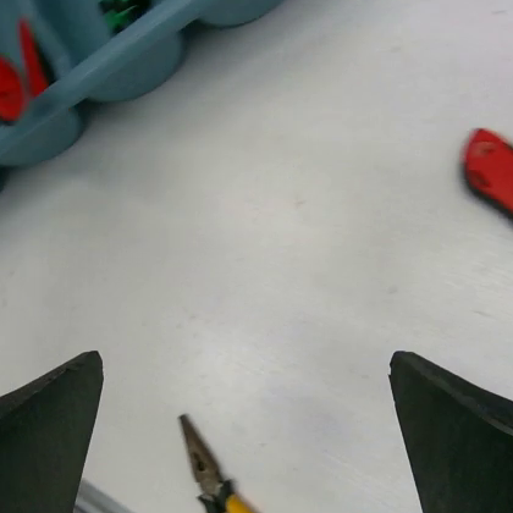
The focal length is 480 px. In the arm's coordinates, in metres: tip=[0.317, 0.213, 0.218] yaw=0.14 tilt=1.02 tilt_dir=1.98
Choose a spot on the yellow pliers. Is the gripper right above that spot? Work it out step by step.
Yellow pliers: at (221, 501)
Where the gripper would land: (369, 354)
Gap right in the picture ≈ -0.119 m
Gap up in the picture ≈ -0.116 m
Picture right, in the arm's axes = (cos(yaw), sin(yaw)) = (cos(0.14), sin(0.14)) = (0.990, 0.140)
Picture up, in the arm's axes = (-sin(yaw), cos(yaw)) = (-0.140, 0.990)
Move = gap right · picture right + gap up · picture up = -0.119 · (0.990, 0.140) + (-0.116) · (-0.140, 0.990) = (-0.102, -0.132) m
Goal = tip + move = (0.317, 0.213) + (-0.102, -0.132) = (0.215, 0.081) m
Length of the move = √((-0.102)² + (-0.132)²) = 0.167 m
Lined up (within 0.02 m)? 0.167 ≥ 0.02, so no
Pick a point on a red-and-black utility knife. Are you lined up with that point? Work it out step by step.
Red-and-black utility knife: at (501, 176)
Where the gripper would land: (369, 354)
Gap right in the picture ≈ 0.094 m
Gap up in the picture ≈ 0.116 m
Picture right, in the arm's axes = (cos(yaw), sin(yaw)) = (cos(0.14), sin(0.14)) = (0.990, 0.140)
Picture up, in the arm's axes = (-sin(yaw), cos(yaw)) = (-0.140, 0.990)
Move = gap right · picture right + gap up · picture up = 0.094 · (0.990, 0.140) + 0.116 · (-0.140, 0.990) = (0.077, 0.128) m
Goal = tip + move = (0.317, 0.213) + (0.077, 0.128) = (0.394, 0.341) m
Length of the move = √(0.077² + 0.128²) = 0.149 m
Lined up (within 0.02 m)? 0.149 ≥ 0.02, so no
